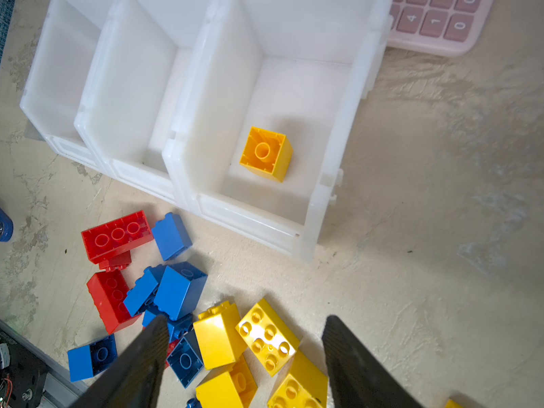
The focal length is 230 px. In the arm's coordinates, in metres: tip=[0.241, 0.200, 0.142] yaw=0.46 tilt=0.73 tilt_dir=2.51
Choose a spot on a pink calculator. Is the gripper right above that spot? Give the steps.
Pink calculator: at (438, 27)
Where the gripper would land: (297, 281)
Error right in the picture ≈ 0.119 m
Error up in the picture ≈ 0.184 m
Picture right, in the arm's axes = (cos(yaw), sin(yaw)) = (cos(0.46), sin(0.46)) = (0.896, 0.444)
Picture up, in the arm's axes = (-sin(yaw), cos(yaw)) = (-0.444, 0.896)
Move = error right × picture right + error up × picture up = 0.119 × (0.896, 0.444) + 0.184 × (-0.444, 0.896) = (0.025, 0.218) m
New position = tip + move = (0.241, 0.200) + (0.025, 0.218) = (0.266, 0.418) m
Distance to move = √(0.025² + 0.218²) = 0.219 m
Lined up (within 0.02 m)? 0.219 ≥ 0.02, so no
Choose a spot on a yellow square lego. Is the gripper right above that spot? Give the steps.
Yellow square lego: at (273, 343)
Where the gripper would land: (297, 281)
Error right in the picture ≈ -0.020 m
Error up in the picture ≈ -0.046 m
Picture right, in the arm's axes = (cos(yaw), sin(yaw)) = (cos(0.46), sin(0.46)) = (0.896, 0.444)
Picture up, in the arm's axes = (-sin(yaw), cos(yaw)) = (-0.444, 0.896)
Move = error right × picture right + error up × picture up = -0.020 × (0.896, 0.444) + (-0.046) × (-0.444, 0.896) = (0.003, -0.050) m
New position = tip + move = (0.241, 0.200) + (0.003, -0.050) = (0.244, 0.150) m
Distance to move = √(0.003² + (-0.050)²) = 0.050 m
Lined up (within 0.02 m)? 0.050 ≥ 0.02, so no
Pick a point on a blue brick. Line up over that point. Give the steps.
Blue brick: at (173, 241)
Where the gripper would land: (297, 281)
Error right in the picture ≈ -0.128 m
Error up in the picture ≈ 0.034 m
Picture right, in the arm's axes = (cos(yaw), sin(yaw)) = (cos(0.46), sin(0.46)) = (0.896, 0.444)
Picture up, in the arm's axes = (-sin(yaw), cos(yaw)) = (-0.444, 0.896)
Move = error right × picture right + error up × picture up = -0.128 × (0.896, 0.444) + 0.034 × (-0.444, 0.896) = (-0.130, -0.026) m
New position = tip + move = (0.241, 0.200) + (-0.130, -0.026) = (0.111, 0.174) m
Distance to move = √((-0.130)² + (-0.026)²) = 0.133 m
Lined up to begin with (within 0.02 m)? 0.133 ≥ 0.02, so no
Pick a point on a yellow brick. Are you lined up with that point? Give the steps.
Yellow brick: at (223, 346)
Where the gripper would land: (297, 281)
Error right in the picture ≈ -0.060 m
Error up in the picture ≈ -0.049 m
Picture right, in the arm's axes = (cos(yaw), sin(yaw)) = (cos(0.46), sin(0.46)) = (0.896, 0.444)
Picture up, in the arm's axes = (-sin(yaw), cos(yaw)) = (-0.444, 0.896)
Move = error right × picture right + error up × picture up = -0.060 × (0.896, 0.444) + (-0.049) × (-0.444, 0.896) = (-0.032, -0.071) m
New position = tip + move = (0.241, 0.200) + (-0.032, -0.071) = (0.209, 0.129) m
Distance to move = √((-0.032)² + (-0.071)²) = 0.078 m
Lined up (within 0.02 m)? 0.078 ≥ 0.02, so no
